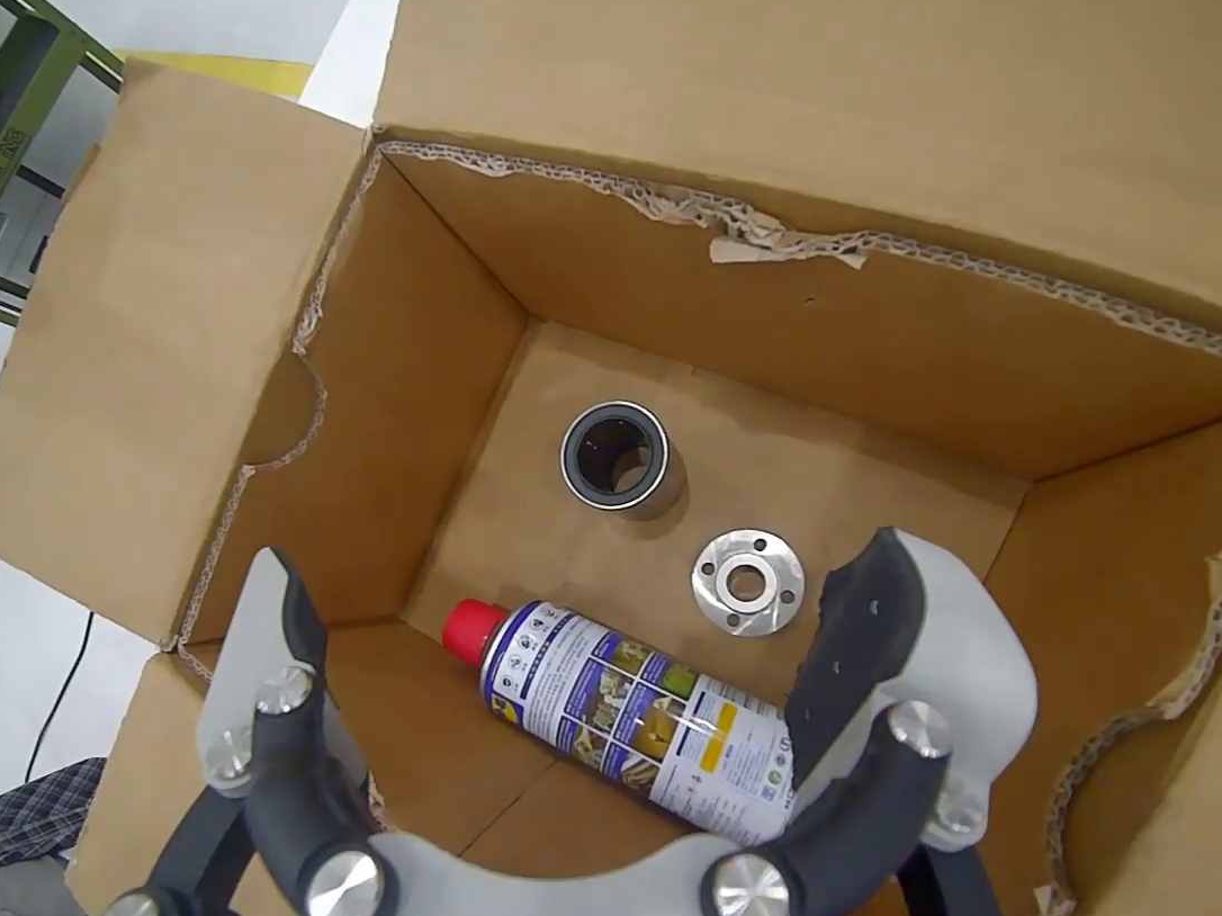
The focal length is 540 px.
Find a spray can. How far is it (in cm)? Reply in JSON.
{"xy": [625, 714], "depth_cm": 23.9}
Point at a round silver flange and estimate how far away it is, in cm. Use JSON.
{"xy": [749, 583], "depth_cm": 28.5}
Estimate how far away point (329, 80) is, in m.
0.426
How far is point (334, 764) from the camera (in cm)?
8.0
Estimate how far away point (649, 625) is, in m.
0.302
